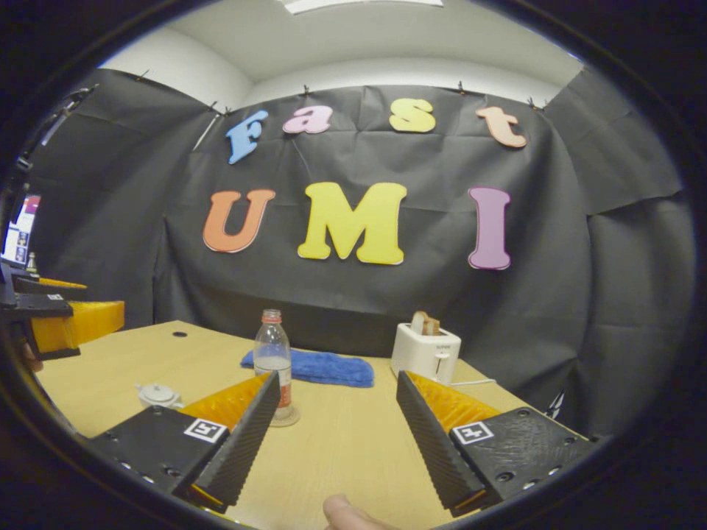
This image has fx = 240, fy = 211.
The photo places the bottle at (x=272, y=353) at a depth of 32 centimetres.
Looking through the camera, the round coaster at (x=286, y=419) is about 32 centimetres away.
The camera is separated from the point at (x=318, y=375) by 52 centimetres.
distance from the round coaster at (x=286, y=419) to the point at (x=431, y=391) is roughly 35 centimetres
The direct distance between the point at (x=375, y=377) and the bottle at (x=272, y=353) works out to 38 centimetres.
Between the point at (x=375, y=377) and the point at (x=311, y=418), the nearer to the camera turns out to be the point at (x=311, y=418).
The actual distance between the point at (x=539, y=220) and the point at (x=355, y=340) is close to 81 centimetres.
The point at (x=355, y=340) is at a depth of 76 centimetres.
